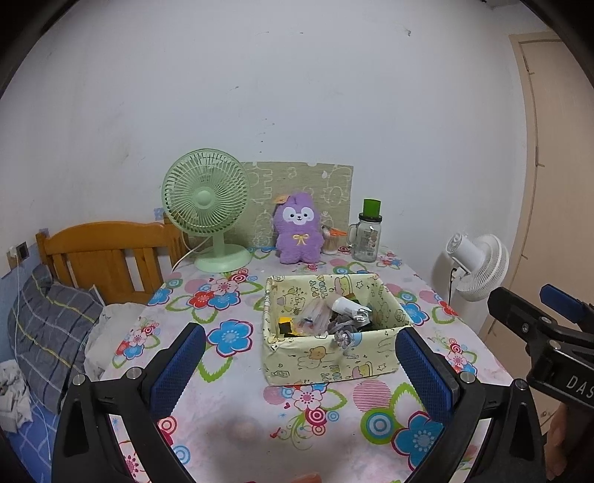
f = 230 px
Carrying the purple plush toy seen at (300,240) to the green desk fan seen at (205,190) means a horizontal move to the left in the frame.
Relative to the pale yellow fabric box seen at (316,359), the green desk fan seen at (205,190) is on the left in the image.
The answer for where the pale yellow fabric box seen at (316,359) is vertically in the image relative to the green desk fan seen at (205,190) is down.
